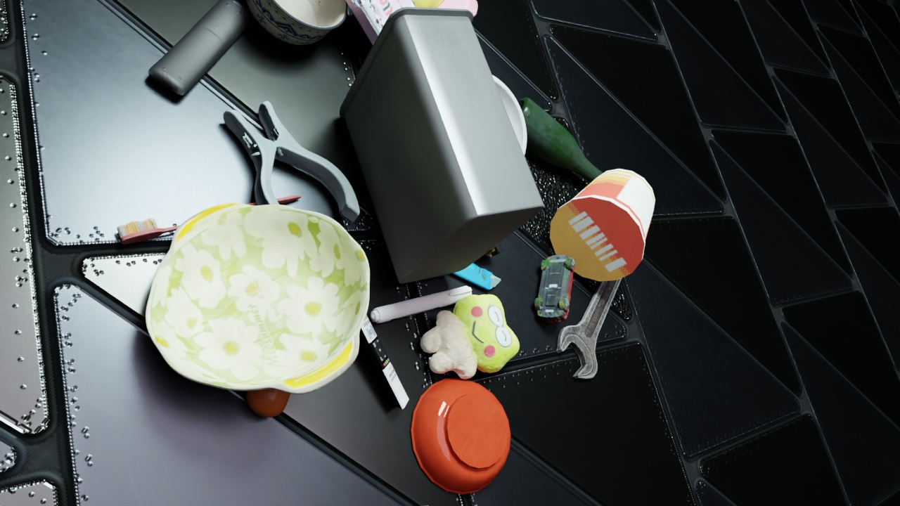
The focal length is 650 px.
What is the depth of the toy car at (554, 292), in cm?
82.4
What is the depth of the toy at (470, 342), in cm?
72.2
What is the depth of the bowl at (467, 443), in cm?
68.4
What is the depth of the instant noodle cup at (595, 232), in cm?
87.7
